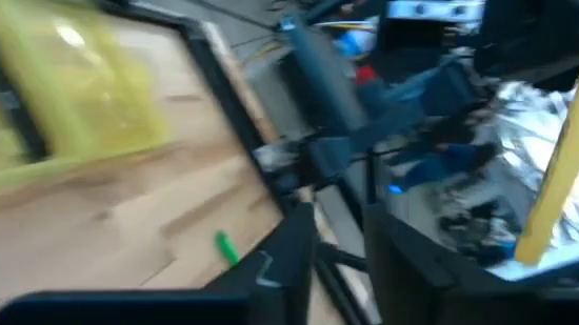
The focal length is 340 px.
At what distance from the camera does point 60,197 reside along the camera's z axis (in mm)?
338

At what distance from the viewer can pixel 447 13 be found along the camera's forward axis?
0.18m

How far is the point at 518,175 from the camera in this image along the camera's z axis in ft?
12.80

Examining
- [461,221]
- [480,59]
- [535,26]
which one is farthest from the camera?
[461,221]

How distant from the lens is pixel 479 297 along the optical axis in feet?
0.15

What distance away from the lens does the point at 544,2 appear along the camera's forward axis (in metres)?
0.12

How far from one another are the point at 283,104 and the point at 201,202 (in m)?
2.07

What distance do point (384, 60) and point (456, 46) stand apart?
42 mm

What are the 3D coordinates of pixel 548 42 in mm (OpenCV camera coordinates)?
(100, -47, 125)

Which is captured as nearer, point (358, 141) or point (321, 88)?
point (358, 141)

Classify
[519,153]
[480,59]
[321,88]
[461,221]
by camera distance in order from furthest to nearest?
[461,221] → [519,153] → [321,88] → [480,59]

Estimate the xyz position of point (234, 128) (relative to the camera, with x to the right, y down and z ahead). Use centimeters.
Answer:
(-10.8, -6.6, 67.6)

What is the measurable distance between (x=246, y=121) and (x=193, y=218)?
28.1 cm

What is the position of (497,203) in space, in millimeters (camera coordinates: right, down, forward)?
(2583, 510, 4080)

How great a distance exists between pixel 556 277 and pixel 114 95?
28.07 inches

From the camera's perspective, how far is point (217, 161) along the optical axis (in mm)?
579

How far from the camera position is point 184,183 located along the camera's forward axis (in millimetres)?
489

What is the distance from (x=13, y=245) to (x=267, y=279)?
12.65 inches

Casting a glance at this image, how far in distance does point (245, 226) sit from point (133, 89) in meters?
0.27

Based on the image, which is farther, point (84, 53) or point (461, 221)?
point (461, 221)

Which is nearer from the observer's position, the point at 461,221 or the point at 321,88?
the point at 321,88

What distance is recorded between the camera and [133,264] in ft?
1.20

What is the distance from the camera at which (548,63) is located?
4.98 inches
